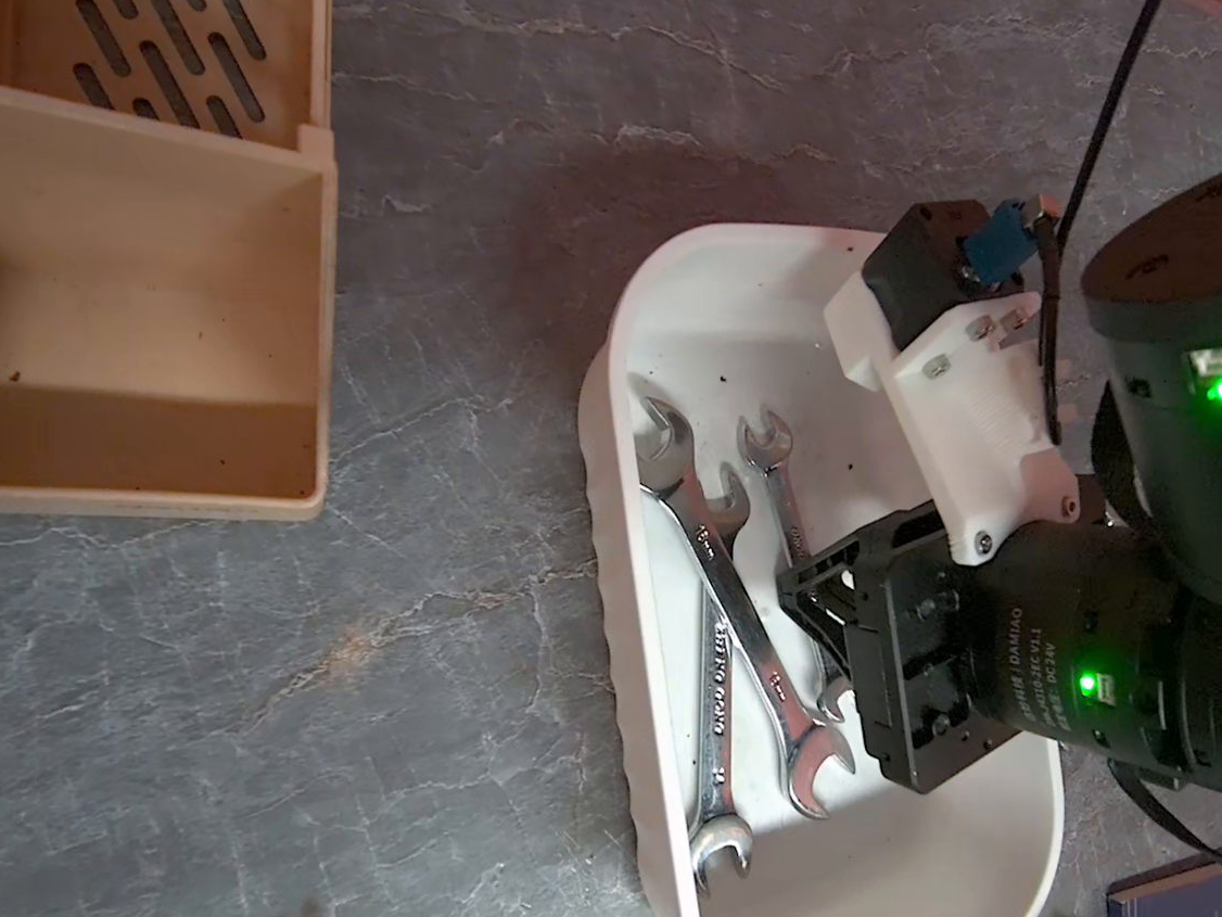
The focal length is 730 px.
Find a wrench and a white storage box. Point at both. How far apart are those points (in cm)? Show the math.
Wrench: pixel (809, 742), depth: about 30.3 cm
White storage box: pixel (881, 900), depth: about 29.1 cm
Gap in the image plane: about 6.2 cm
Depth gap = 30.3 - 29.1 = 1.2 cm
Straight-line distance = sqrt(gap in the image plane^2 + depth gap^2) = sqrt(6.2^2 + 1.2^2) = 6.3 cm
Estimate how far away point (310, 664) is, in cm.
23.0
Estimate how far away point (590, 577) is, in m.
0.272
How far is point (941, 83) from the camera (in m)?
0.371
